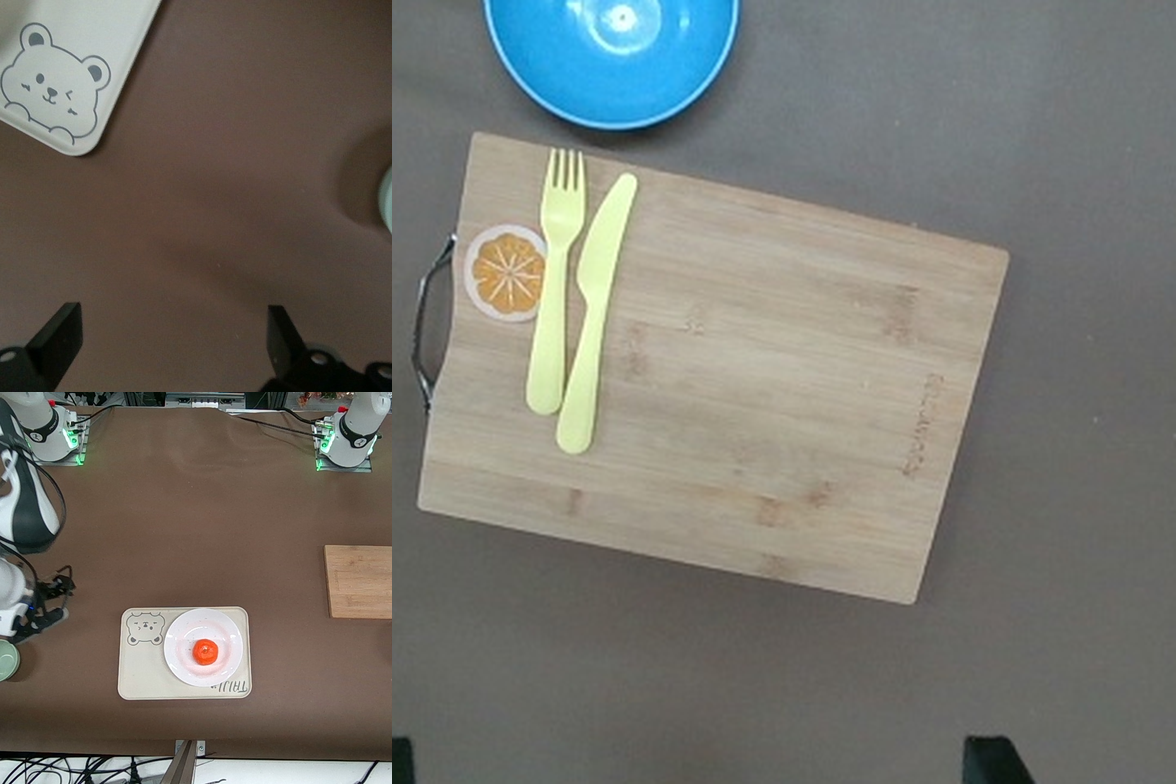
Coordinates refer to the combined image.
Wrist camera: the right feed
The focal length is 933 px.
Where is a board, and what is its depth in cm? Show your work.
Position in the image: (721, 396)
Edges: (450, 320), (962, 433)
Size in the image = √((962 - 450)² + (433 - 320)²) = 524 px
Actual size ≈ 32.5 cm
Distance = focal length · actual size / size in the image = 933 · 32.5 / 524 = 57.9 cm
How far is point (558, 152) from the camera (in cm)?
53.9
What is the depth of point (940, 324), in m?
0.573
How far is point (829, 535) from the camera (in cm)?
60.2
